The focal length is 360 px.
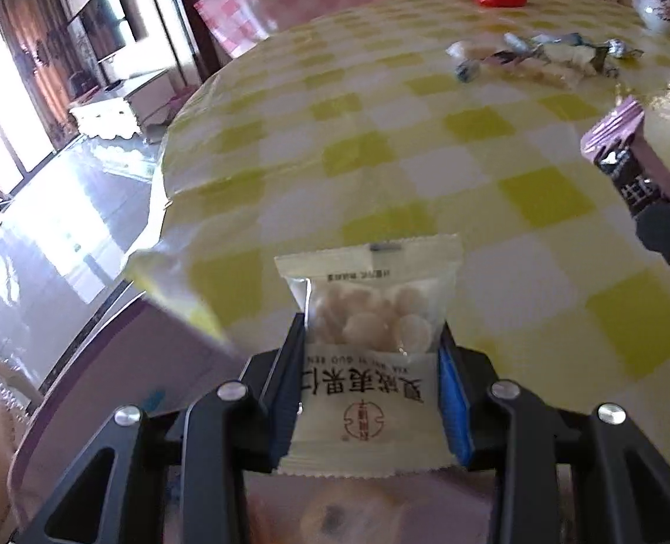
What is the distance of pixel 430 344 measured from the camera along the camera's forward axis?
0.358 feet

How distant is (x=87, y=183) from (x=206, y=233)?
124.75 inches

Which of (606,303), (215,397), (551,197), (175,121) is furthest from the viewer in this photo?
(175,121)

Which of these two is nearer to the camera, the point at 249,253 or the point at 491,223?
the point at 491,223

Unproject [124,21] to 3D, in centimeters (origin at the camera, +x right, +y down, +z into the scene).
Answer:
(-201.6, -217.9, 228.0)

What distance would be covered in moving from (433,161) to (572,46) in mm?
265

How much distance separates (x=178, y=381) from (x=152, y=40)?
3.271 m

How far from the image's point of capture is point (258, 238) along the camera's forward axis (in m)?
0.252

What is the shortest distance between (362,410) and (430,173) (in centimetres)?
19.9

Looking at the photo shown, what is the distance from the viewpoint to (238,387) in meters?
0.080

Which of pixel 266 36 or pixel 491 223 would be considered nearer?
pixel 491 223

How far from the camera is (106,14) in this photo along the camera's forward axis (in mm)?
2322

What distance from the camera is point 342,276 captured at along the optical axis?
124mm

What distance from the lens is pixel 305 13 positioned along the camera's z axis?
3.444 ft

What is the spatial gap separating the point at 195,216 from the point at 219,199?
1.00 inches

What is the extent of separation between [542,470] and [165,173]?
419mm

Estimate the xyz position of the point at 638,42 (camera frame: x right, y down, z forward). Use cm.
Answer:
(56.1, -41.7, 38.5)

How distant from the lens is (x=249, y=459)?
0.230ft

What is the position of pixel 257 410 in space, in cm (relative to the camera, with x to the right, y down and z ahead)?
(-1.8, 3.2, 7.8)

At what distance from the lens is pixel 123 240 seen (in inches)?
70.11

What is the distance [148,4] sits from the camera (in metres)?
2.003

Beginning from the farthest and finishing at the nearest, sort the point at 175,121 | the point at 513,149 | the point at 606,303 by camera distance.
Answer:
1. the point at 175,121
2. the point at 513,149
3. the point at 606,303
